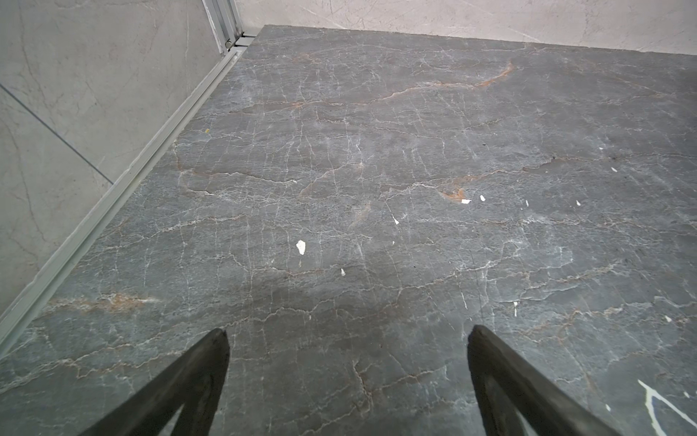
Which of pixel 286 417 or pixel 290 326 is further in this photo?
pixel 290 326

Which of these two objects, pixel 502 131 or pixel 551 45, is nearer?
pixel 502 131

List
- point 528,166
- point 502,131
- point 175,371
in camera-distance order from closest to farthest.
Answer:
point 175,371 → point 528,166 → point 502,131

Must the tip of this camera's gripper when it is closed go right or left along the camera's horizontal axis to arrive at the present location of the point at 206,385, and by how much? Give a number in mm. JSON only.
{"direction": "left", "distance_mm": 48}

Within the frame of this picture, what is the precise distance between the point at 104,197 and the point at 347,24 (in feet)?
1.24

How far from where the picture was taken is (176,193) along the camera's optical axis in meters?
0.20

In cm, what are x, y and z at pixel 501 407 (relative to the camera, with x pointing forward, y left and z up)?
(7.4, -4.7, -5.7)

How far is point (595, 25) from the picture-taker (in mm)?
330

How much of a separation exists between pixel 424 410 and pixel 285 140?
8.35 inches

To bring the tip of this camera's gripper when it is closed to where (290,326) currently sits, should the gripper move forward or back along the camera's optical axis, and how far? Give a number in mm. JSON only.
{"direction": "forward", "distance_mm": 49}

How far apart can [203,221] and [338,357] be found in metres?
0.13

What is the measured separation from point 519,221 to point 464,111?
125mm

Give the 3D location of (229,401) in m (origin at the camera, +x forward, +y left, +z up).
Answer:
(0.124, 0.061, -0.093)

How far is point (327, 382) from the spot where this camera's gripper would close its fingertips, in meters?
0.05

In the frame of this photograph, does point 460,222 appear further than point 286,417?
Yes

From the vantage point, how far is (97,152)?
241mm

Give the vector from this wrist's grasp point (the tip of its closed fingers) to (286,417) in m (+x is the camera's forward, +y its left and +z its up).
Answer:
(0.027, 0.030, -0.047)

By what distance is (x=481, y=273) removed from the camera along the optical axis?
15.9cm

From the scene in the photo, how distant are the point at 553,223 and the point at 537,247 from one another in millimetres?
27

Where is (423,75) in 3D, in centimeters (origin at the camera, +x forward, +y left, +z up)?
(28.8, -9.0, 14.5)

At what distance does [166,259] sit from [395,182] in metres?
0.18

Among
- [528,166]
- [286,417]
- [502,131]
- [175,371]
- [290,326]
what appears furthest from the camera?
[502,131]

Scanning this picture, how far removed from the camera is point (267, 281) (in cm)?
15.8

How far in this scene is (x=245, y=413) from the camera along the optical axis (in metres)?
0.12

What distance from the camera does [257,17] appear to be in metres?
0.39

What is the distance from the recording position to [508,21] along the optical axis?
34.1 centimetres

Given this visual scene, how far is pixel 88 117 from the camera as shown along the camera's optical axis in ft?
0.76
